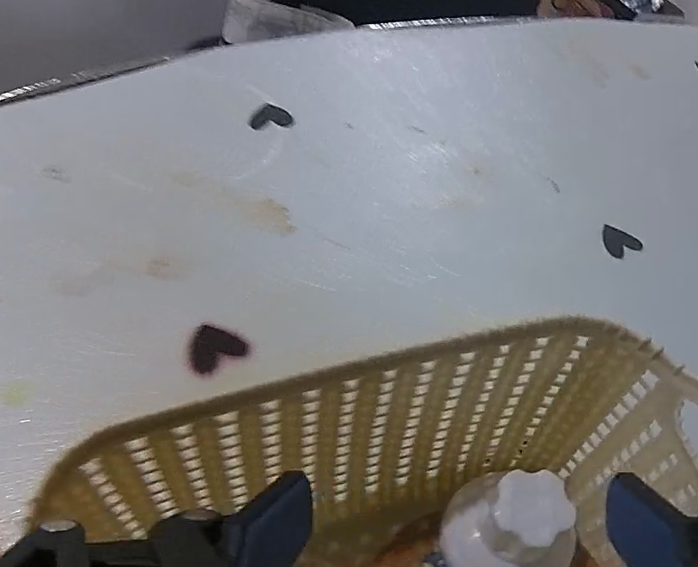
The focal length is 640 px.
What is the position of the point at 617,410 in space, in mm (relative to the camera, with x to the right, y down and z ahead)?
(87, 41, 193)

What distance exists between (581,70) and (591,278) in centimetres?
23.1

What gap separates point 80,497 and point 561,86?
429 mm

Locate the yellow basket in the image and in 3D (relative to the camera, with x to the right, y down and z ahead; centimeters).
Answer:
(374,422), at (0.7, 4.0, 18.1)

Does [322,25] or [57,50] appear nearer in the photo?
[322,25]

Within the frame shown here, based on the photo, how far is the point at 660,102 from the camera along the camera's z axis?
0.461 m

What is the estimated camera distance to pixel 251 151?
36.6 cm

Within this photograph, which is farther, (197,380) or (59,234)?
(59,234)

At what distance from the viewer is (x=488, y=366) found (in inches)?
7.17

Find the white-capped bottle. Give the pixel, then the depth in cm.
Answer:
[511,540], 18.8 cm

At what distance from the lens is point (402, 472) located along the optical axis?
206 millimetres

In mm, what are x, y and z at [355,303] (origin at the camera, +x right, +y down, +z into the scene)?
(3, 9, 301)

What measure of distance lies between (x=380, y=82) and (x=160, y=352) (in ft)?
0.805

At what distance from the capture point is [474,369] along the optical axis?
0.593 feet

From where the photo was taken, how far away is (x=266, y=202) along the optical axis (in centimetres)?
34.0

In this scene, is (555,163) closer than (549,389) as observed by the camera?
No

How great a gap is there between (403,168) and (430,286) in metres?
0.089

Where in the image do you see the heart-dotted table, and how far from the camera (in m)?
(461, 155), 0.380 m

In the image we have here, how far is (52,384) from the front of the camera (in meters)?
0.259

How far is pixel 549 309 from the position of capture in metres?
0.308
